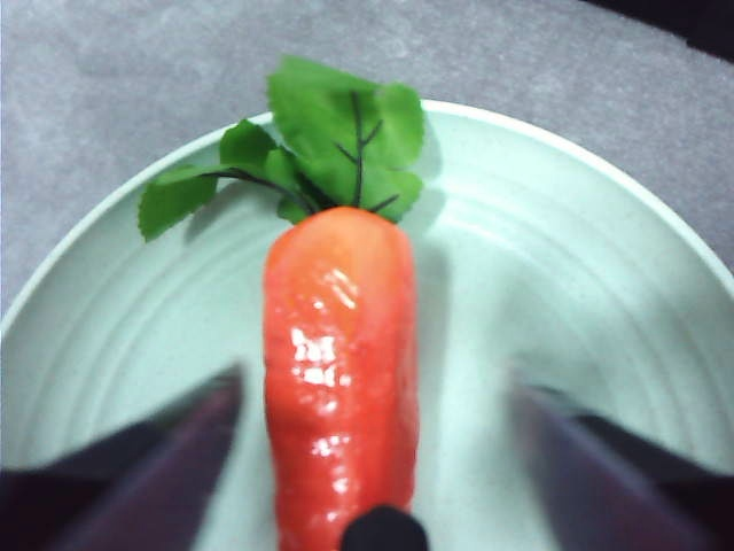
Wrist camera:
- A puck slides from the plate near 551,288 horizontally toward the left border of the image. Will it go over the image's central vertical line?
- yes
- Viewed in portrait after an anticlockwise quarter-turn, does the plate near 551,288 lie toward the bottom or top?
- top
